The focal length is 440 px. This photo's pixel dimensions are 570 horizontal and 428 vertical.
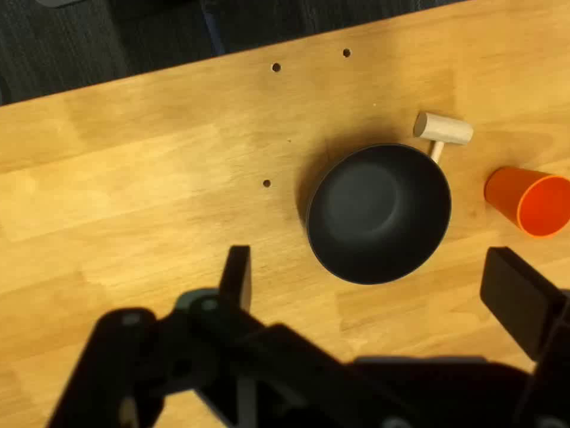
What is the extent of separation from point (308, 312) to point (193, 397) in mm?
206

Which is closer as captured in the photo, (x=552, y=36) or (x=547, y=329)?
(x=547, y=329)

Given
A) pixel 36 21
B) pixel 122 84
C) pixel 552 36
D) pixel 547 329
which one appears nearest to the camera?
pixel 547 329

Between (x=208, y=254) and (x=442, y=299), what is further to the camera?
(x=442, y=299)

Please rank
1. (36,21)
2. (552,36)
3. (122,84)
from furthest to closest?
(36,21), (552,36), (122,84)

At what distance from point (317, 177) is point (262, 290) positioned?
172 mm

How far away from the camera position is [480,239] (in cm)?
60.8

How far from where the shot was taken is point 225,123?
50.9cm

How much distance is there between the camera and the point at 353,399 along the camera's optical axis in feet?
0.241

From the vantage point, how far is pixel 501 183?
0.556 meters

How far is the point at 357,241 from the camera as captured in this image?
570 mm

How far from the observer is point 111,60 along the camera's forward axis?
119.9cm

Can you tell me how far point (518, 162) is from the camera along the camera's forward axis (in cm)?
57.7

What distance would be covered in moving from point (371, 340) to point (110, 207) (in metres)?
0.406

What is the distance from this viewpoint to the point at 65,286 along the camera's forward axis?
0.546 metres

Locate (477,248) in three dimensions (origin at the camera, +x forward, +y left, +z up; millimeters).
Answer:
(615, -273, -49)

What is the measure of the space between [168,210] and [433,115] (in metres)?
0.338

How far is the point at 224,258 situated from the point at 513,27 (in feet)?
1.481

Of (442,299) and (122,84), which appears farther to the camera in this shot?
(442,299)

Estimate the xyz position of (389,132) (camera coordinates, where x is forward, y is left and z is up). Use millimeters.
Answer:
(540, -129, 101)

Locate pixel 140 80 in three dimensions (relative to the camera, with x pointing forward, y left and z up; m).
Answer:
(0.481, 0.159, 0.147)

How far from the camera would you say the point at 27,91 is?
1.195m

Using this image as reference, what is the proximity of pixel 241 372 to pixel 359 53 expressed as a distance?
1.558 feet
